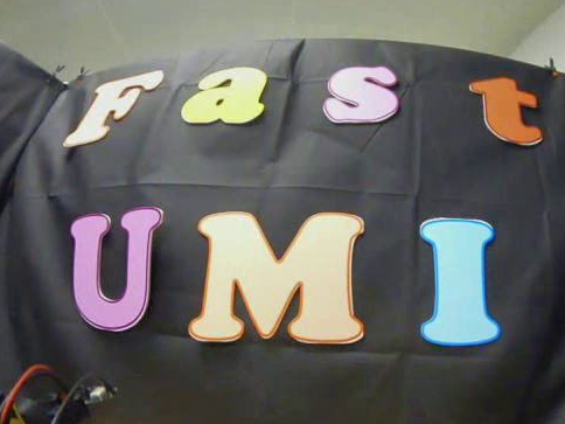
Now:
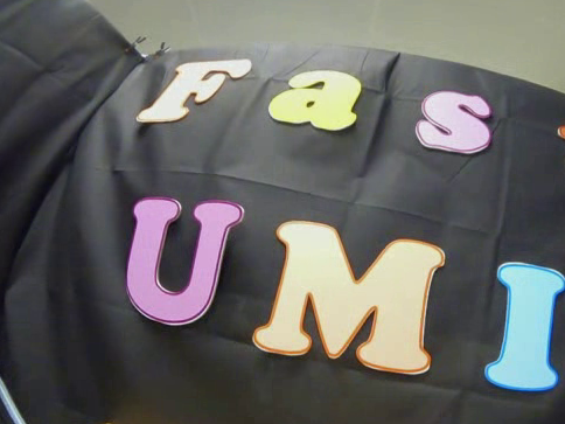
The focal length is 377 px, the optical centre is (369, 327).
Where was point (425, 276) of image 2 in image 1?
[346, 245]
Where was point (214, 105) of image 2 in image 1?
[131, 119]
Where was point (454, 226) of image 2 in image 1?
[370, 192]
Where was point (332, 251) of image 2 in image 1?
[252, 236]
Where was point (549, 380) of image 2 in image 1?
[490, 331]
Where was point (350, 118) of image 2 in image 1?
[258, 108]
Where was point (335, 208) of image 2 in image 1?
[252, 195]
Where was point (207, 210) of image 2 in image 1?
[132, 218]
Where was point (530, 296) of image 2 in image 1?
[457, 249]
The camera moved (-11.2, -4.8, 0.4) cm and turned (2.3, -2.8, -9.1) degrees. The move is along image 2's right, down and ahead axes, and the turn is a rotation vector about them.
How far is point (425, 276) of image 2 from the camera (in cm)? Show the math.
In image 1: (346, 245)
Lens distortion: too large to triangulate
Estimated depth ≈ 87.0 cm
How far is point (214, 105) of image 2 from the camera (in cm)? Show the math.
In image 1: (131, 119)
Lens distortion: too large to triangulate
Estimated depth ≈ 97.7 cm
